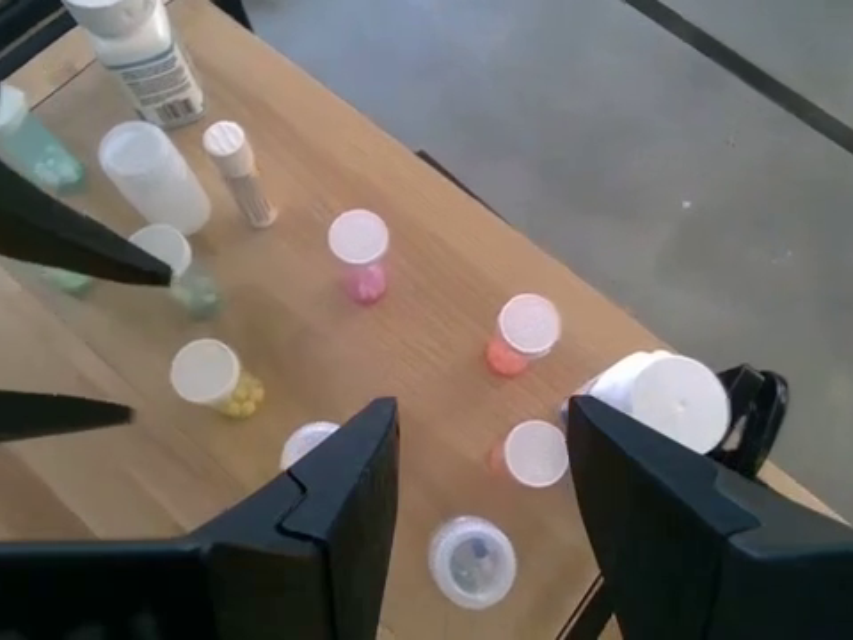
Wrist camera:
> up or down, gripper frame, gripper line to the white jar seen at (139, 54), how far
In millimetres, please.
up: 80 mm
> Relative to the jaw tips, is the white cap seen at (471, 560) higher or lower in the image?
lower
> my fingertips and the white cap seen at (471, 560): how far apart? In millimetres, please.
132 mm
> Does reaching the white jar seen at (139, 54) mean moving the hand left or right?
left
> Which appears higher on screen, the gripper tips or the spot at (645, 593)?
the gripper tips
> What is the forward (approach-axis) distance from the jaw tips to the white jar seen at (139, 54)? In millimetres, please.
212 mm
